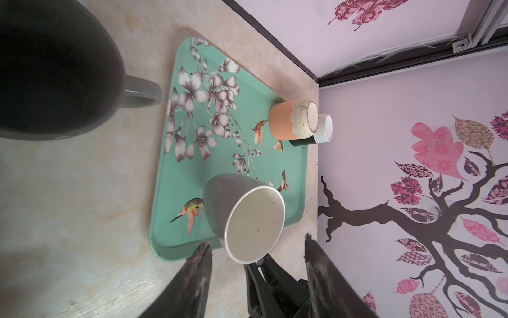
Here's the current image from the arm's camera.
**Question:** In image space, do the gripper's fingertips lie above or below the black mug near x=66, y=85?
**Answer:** The gripper's fingertips appear below the black mug near x=66, y=85 in the image.

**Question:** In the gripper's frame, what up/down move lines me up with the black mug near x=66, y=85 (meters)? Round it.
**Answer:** The TCP, moving up or down in the tool frame to center on the black mug near x=66, y=85, needs to go 0.06 meters up.

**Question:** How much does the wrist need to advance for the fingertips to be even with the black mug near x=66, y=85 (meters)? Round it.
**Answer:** 0.12 meters ahead.

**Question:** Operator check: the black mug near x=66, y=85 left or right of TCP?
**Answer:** I'd say left.

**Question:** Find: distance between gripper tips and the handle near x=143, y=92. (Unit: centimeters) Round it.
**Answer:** The fingertips are 14 centimeters from the handle near x=143, y=92.

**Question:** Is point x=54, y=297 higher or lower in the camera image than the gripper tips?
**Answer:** Point x=54, y=297 is lower in the camera image.

